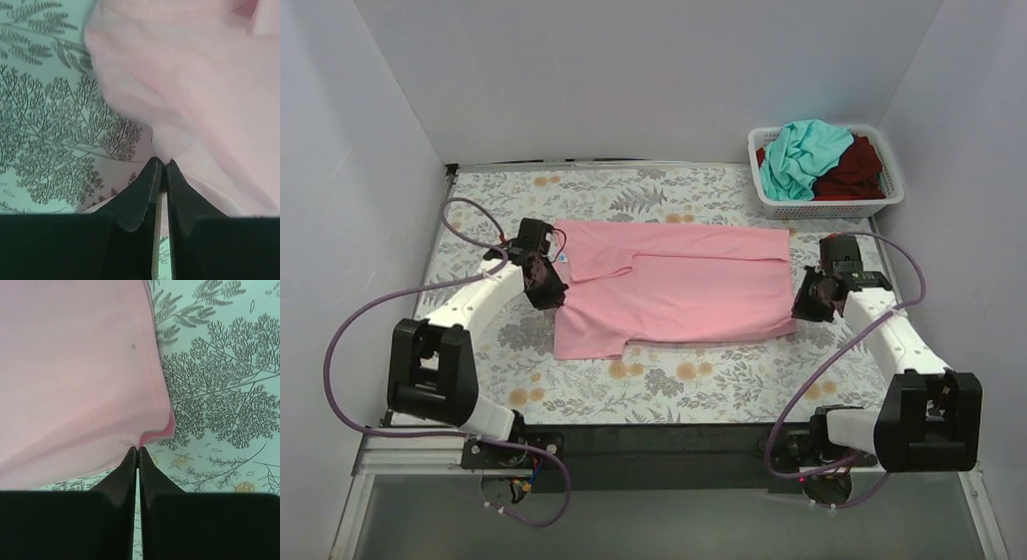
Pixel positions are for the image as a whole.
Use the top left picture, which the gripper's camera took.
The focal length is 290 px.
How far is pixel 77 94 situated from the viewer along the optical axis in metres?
0.183

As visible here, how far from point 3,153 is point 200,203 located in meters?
0.157

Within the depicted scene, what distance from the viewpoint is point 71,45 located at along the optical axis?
0.166 meters

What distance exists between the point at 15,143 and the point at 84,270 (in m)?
0.183

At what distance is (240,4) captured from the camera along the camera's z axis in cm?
16.1

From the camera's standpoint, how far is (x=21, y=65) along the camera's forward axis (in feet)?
0.556

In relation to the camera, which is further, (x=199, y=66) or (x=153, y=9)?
(x=199, y=66)

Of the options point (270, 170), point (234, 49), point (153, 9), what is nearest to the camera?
point (153, 9)

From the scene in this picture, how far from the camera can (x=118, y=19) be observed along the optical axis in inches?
6.20

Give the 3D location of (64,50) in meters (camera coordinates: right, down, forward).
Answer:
(-0.043, -0.051, 0.168)

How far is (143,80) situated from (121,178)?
8.0cm

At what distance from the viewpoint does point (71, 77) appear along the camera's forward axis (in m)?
0.176

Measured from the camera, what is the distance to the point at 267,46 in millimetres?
178

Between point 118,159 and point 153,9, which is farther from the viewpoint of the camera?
point 118,159

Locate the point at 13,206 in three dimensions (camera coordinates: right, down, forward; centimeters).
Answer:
(-9.4, 5.0, 22.5)

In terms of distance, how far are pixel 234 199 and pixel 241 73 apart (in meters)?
0.107

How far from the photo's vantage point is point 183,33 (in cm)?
16.8

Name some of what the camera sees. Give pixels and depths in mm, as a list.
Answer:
- pink cloth (267, 97): 200 mm
